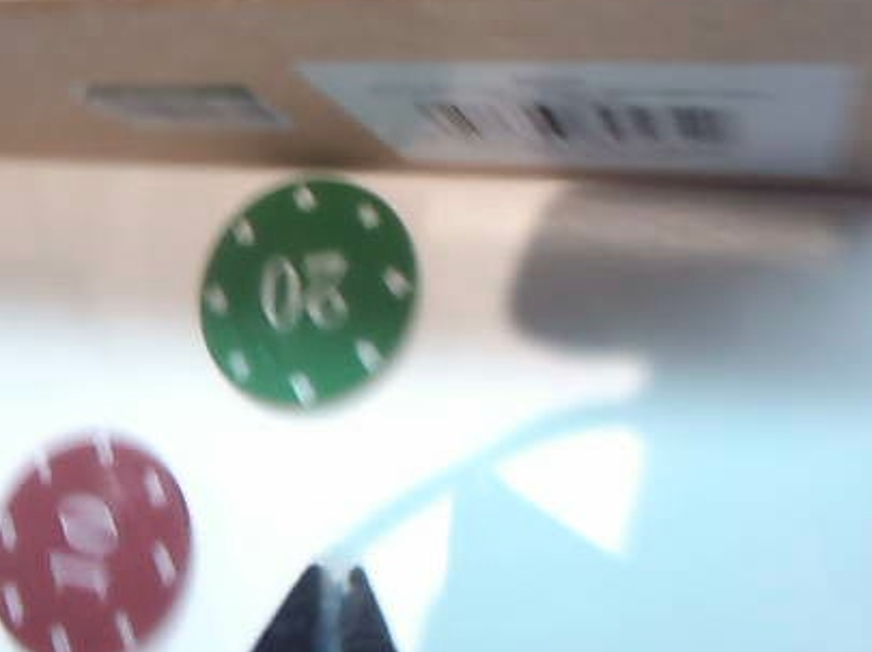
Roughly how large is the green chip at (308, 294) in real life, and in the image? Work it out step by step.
True size ≈ 3.7 cm
Edge pixels: (281, 404), (337, 181)
Size in pixels = √((337 - 281)² + (404 - 181)²) = 230 px
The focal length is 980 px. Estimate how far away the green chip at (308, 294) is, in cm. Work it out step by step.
Distance from the camera = focal length · true size / size in pixels = 980 · 3.7 / 230 = 15.8 cm
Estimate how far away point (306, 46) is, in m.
0.11
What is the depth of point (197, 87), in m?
0.13
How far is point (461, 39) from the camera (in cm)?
10.0
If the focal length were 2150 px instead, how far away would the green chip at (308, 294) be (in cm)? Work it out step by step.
Distance from the camera = focal length · true size / size in pixels = 2150 · 3.7 / 230 = 34.6 cm
